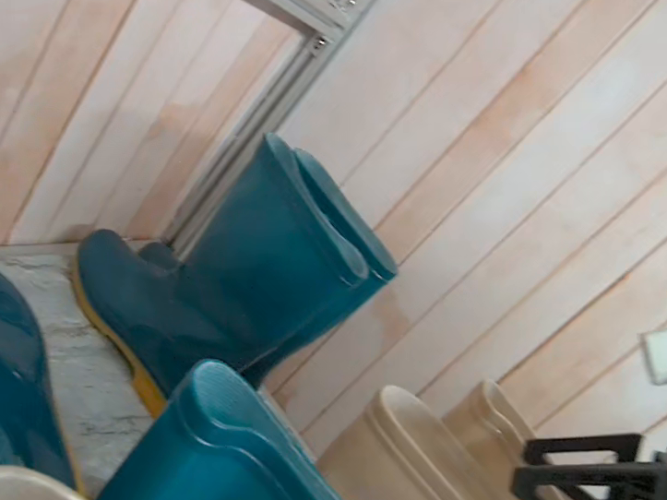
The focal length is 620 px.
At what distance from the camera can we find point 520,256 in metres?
0.751

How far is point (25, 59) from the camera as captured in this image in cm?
53.0

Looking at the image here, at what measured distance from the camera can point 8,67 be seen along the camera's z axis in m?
0.524

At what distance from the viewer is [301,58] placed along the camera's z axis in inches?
31.75

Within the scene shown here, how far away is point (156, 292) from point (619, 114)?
0.531m

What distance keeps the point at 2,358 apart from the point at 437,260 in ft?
1.718

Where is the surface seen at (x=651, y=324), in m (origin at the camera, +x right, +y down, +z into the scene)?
(0.348, 0.080, 0.701)

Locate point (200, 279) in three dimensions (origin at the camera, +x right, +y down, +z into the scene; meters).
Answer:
(-0.135, 0.029, 0.609)

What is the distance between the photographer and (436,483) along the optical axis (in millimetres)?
458

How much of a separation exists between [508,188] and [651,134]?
154 mm

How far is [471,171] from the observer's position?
0.764m

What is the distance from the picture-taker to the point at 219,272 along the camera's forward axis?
0.602 m

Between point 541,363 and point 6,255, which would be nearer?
point 6,255

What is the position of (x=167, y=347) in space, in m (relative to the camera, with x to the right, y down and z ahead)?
(-0.171, 0.095, 0.618)

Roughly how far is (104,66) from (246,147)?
0.261m

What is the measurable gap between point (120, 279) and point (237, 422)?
417 mm

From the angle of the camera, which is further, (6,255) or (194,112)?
(194,112)

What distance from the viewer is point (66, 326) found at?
62.0cm

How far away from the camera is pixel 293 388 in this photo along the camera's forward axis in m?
0.877

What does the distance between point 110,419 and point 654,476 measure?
46.0 cm
